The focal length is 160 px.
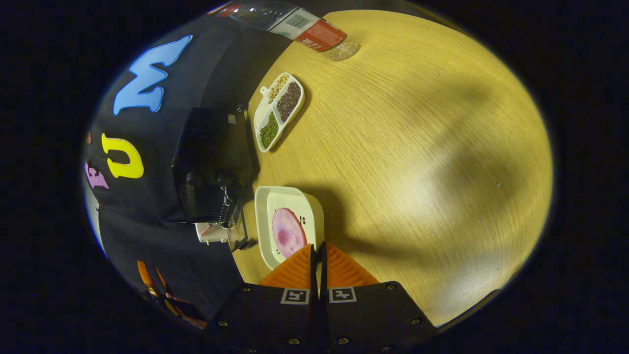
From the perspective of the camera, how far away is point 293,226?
180 mm

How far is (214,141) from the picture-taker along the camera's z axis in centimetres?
27.9

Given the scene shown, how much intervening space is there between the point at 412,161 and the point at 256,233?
0.367m

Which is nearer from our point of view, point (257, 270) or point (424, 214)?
point (424, 214)

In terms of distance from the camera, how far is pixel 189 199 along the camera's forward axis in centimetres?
29.5

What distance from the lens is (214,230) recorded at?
0.516m

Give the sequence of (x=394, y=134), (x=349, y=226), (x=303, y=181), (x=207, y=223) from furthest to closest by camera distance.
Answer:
1. (x=207, y=223)
2. (x=303, y=181)
3. (x=349, y=226)
4. (x=394, y=134)

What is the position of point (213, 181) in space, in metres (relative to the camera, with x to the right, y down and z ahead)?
(-0.209, 0.001, 0.278)

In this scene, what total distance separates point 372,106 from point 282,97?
0.575 feet

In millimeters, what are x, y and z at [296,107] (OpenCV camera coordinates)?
(-27, -116, 200)

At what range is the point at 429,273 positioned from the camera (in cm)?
8.5

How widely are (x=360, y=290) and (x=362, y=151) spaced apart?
0.129 meters

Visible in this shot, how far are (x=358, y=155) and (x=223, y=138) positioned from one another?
0.301m

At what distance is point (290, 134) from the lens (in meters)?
0.236

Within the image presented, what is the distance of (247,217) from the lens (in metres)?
0.394

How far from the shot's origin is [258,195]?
240 mm

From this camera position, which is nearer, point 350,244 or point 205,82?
point 350,244

